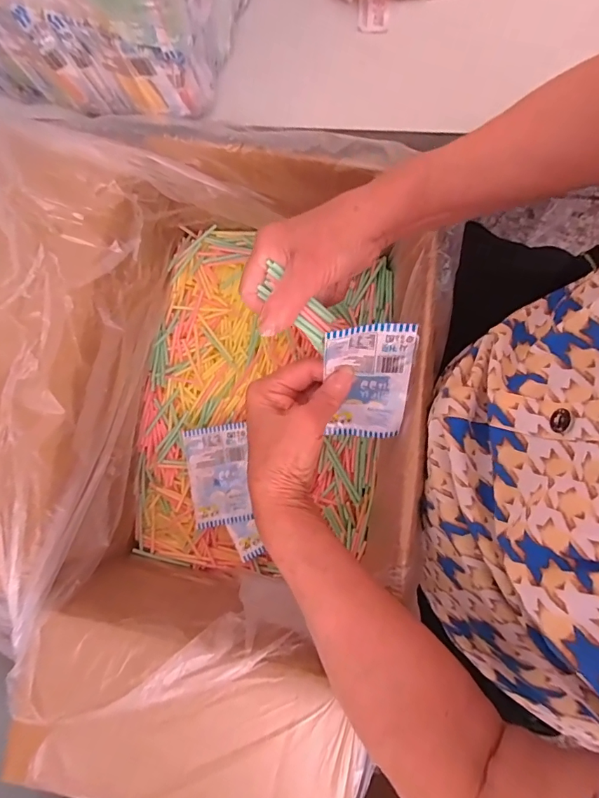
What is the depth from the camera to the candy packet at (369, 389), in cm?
32.4
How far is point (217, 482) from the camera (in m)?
0.44
